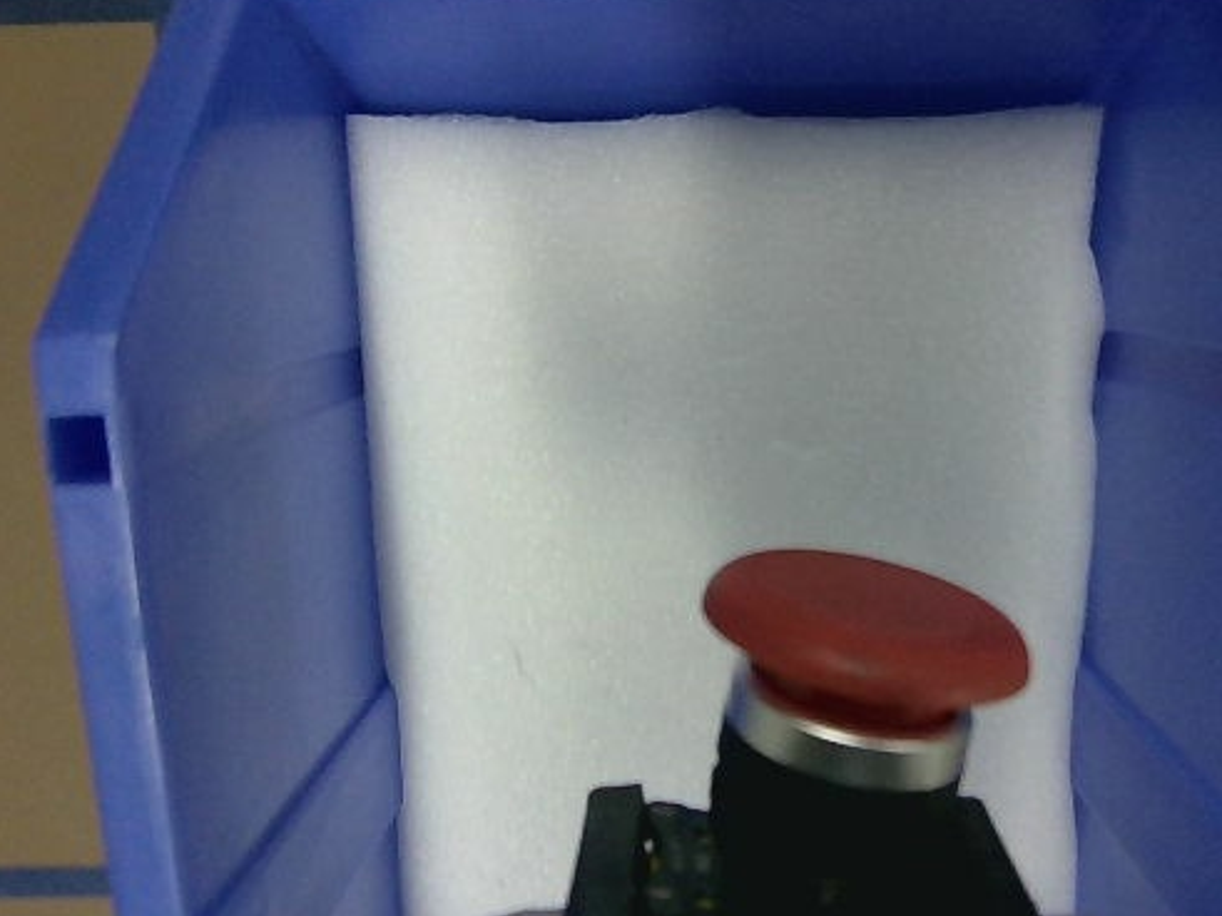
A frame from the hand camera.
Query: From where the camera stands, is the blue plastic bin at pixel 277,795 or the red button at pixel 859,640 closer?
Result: the red button
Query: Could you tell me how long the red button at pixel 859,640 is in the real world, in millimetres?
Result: 42 millimetres
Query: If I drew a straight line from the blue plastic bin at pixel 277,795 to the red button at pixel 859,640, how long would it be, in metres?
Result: 0.141 metres
